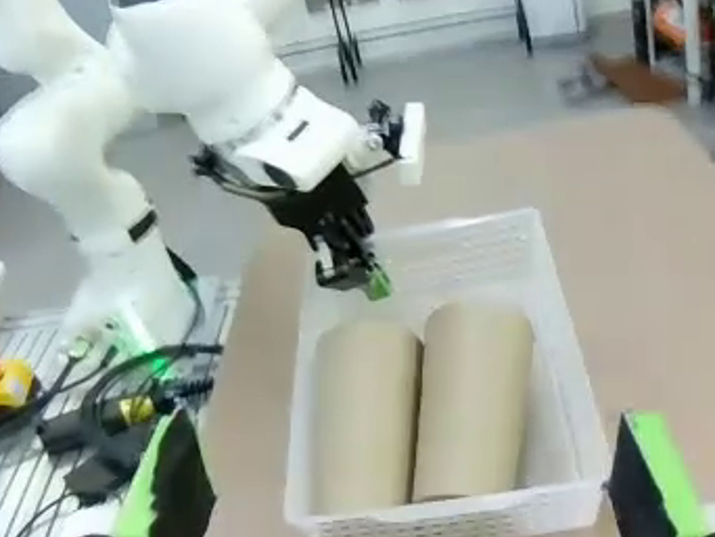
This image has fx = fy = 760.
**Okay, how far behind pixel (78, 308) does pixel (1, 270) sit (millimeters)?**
247 millimeters

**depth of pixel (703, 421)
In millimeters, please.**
544 millimeters

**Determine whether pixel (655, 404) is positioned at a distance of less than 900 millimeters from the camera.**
yes

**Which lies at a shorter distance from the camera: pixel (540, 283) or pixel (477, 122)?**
pixel (540, 283)

